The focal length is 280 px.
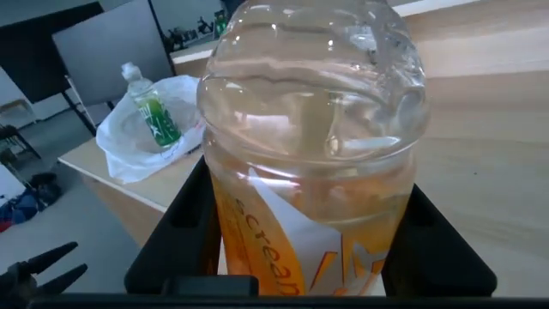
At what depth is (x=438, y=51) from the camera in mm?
528

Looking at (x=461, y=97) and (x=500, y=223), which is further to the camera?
(x=461, y=97)

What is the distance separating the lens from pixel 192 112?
0.788m

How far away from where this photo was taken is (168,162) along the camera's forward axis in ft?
2.099

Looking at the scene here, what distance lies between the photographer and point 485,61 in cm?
49.4

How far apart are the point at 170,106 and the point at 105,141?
0.183m

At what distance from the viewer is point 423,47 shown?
1.775 feet

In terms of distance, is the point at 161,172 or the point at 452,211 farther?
the point at 161,172

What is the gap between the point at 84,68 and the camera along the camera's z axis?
1.137 m

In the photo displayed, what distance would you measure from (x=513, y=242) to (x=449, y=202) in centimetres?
6.8

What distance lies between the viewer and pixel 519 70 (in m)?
0.474

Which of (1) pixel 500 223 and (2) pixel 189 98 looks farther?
(2) pixel 189 98

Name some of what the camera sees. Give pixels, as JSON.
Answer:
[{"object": "bottle", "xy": [317, 129]}]

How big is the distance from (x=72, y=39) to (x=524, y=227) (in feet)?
4.690

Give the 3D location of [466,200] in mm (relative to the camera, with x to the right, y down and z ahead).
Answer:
(219, 53, 318)

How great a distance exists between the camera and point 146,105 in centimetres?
66.7

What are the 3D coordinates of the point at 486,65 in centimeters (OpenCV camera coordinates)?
(38.0, -15.7, 49.7)

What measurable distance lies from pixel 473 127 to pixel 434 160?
89mm
